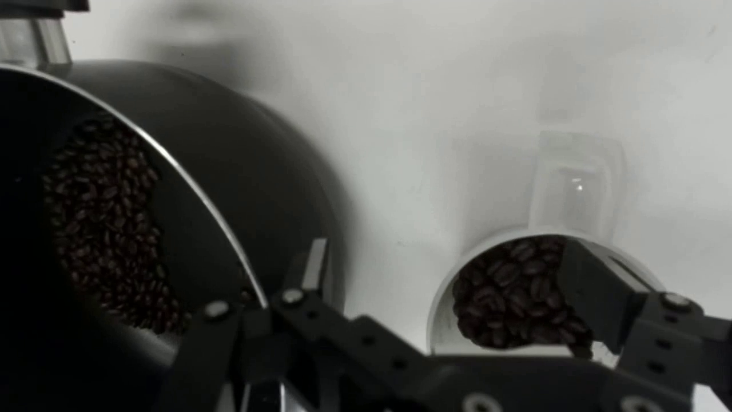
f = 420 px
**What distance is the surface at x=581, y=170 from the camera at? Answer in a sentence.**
Relative to the camera, the surface at x=581, y=170 sits at a depth of 21.0 cm.

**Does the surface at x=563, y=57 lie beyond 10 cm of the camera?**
yes

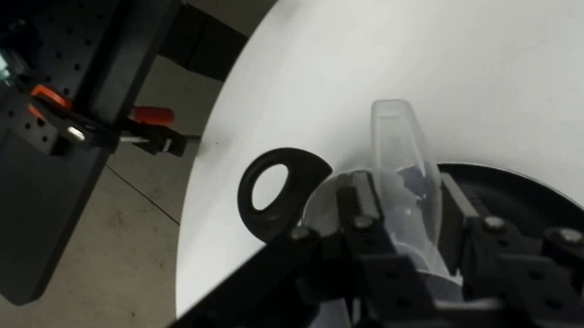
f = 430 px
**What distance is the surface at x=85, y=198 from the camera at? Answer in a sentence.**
Relative to the camera, the surface at x=85, y=198 sits at a depth of 41.3 cm.

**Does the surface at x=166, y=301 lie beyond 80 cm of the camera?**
yes

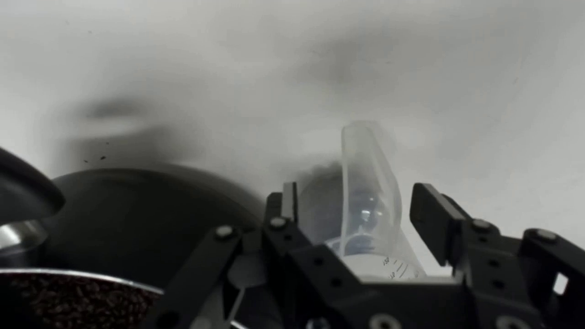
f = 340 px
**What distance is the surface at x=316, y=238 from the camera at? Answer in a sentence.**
Relative to the camera, the surface at x=316, y=238 sits at a depth of 26.5 cm.

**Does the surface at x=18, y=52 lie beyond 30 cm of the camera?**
no

